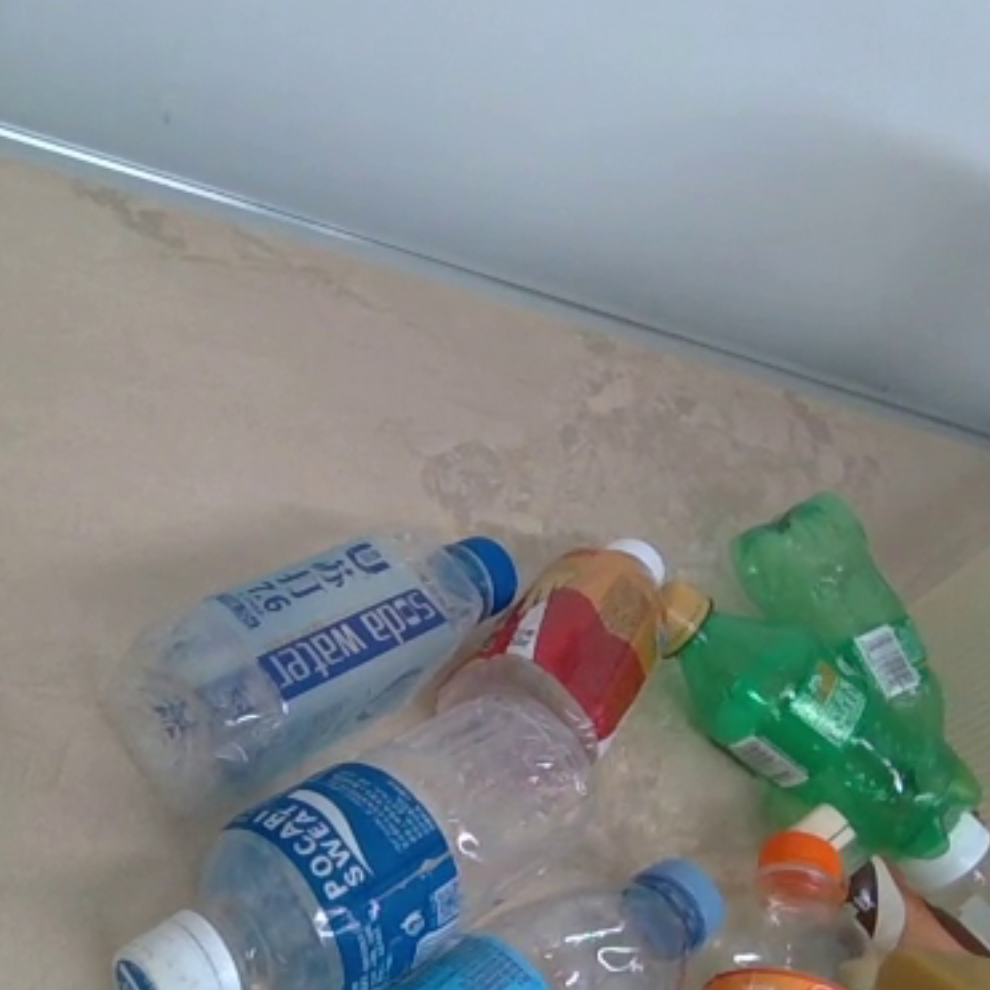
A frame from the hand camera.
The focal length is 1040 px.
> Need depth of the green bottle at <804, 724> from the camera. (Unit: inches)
16.9 in.
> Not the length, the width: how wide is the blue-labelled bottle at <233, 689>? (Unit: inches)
2.2 in.
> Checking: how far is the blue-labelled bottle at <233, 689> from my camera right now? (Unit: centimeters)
30.1 cm.
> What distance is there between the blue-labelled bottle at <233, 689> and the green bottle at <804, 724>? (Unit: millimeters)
255 mm.
